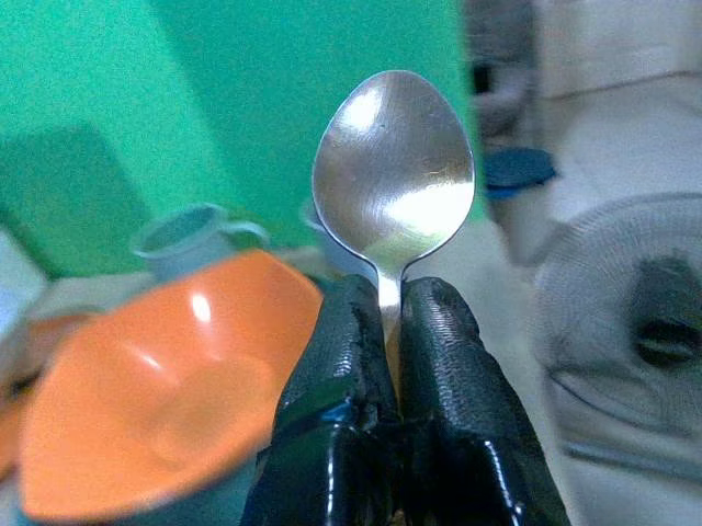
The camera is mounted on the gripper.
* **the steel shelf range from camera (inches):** Can't see any steel shelf.
* **depth to pixel (421, 287) (inches):** 4
* **spoon in frame:** True.
* **sensor-to-pixel (457, 39) distance (inches):** 12
